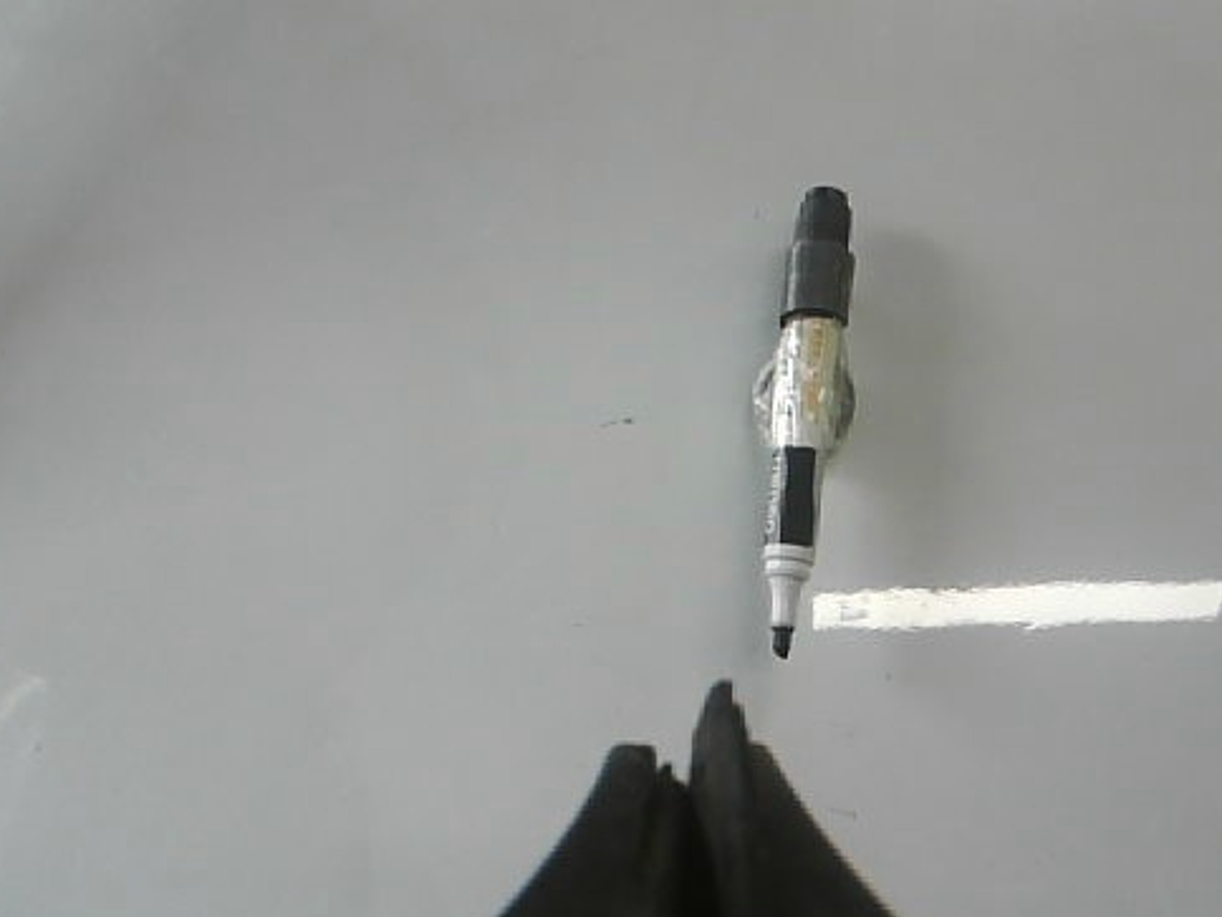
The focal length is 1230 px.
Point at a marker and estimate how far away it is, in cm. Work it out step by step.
Pixel: (801, 392)
Opposite edges: (804, 198), (804, 584)
Size in the image = 584 - 198 = 386 px
Physical size: about 11.5 cm
Distance from the camera = focal length * physical size / size in the image = 1230 * 11.5 / 386 = 36.6 cm
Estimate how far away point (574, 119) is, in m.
0.39
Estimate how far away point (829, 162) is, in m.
0.38
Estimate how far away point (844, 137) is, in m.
0.38
